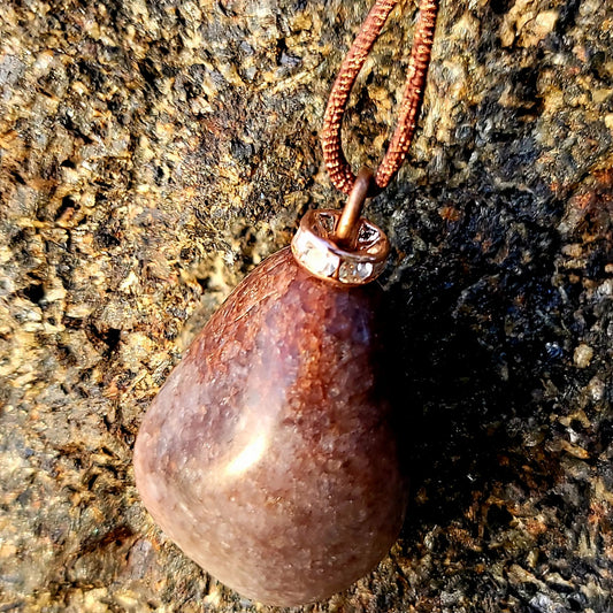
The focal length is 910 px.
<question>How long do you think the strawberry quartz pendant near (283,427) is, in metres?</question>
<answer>My estimate is 0.032 metres.</answer>
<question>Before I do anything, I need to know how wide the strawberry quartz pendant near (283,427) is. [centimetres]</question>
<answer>Best guess: 2.0 centimetres.</answer>
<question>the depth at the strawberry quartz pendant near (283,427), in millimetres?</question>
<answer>The strawberry quartz pendant near (283,427) sits about 72 millimetres away.</answer>
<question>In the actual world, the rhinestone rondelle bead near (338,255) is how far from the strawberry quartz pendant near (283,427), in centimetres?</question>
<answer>About 1.4 centimetres, straight-line.</answer>
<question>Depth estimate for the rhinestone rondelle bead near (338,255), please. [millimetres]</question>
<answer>Around 70 millimetres.</answer>
